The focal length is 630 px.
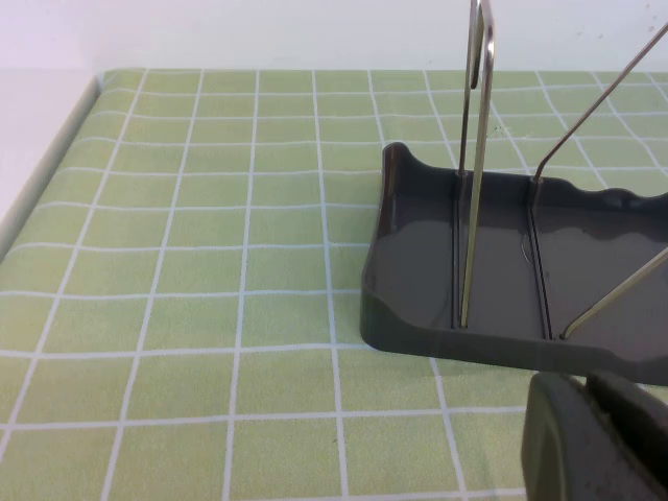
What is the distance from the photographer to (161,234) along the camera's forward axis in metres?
0.395

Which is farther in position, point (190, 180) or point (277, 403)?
point (190, 180)

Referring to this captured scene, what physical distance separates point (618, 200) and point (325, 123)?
0.223 meters

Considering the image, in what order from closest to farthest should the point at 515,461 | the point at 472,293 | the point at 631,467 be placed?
the point at 631,467, the point at 515,461, the point at 472,293

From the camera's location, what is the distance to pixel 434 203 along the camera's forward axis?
42.5cm

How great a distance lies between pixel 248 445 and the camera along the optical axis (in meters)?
0.279

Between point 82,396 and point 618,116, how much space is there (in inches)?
17.27

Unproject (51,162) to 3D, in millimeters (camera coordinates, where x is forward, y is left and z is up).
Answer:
(466, 204, 71)

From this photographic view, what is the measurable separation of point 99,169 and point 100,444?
235mm

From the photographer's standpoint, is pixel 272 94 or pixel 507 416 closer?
pixel 507 416

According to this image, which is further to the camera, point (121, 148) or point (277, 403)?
point (121, 148)

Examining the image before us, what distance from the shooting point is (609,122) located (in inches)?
19.55

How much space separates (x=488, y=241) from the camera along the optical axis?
0.394 meters

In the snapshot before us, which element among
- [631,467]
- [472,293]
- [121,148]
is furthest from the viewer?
[121,148]

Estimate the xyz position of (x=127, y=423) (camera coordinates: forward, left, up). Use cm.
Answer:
(28.9, 9.2, -7.5)

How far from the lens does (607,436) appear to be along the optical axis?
0.285 ft

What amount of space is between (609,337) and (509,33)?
33.0 cm

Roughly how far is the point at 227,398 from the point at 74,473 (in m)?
0.071

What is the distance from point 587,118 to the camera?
0.504 m

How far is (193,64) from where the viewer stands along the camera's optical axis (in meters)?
0.576

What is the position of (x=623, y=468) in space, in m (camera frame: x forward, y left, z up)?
(0.080, -0.037, -0.026)

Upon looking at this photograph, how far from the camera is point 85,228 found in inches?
15.79

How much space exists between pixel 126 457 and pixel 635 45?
0.538 metres
